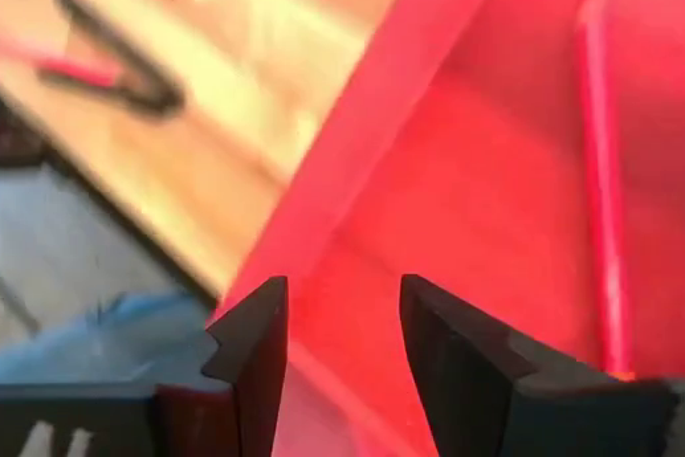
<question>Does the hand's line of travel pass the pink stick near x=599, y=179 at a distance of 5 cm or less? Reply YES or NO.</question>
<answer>NO</answer>
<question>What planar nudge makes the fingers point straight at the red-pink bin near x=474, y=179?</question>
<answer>6.9 cm right and 0.1 cm up</answer>
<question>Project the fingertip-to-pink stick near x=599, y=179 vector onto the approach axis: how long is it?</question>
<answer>about 8.1 cm</answer>
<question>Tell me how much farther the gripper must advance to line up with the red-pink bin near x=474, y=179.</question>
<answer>about 10.5 cm</answer>
